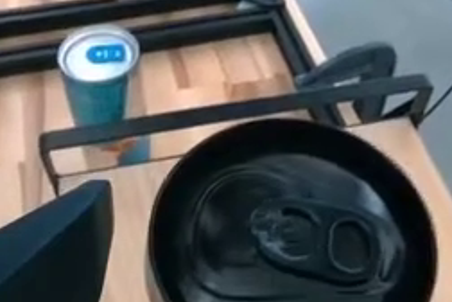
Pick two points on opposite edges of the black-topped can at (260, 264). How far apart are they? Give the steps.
Actual size ~ 5.6 cm
Opposite edges: (147, 264), (434, 264)
Apparent size = 434 - 147 = 287 px
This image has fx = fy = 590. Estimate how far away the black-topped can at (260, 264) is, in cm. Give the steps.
Distance = focal length * actual size / apparent size = 590 * 5.6 / 287 = 11.5 cm
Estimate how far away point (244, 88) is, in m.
0.547
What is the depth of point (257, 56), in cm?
57.8
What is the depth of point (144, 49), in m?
0.568
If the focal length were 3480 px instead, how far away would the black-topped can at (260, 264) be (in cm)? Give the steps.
Distance = focal length * actual size / apparent size = 3480 * 5.6 / 287 = 67.9 cm
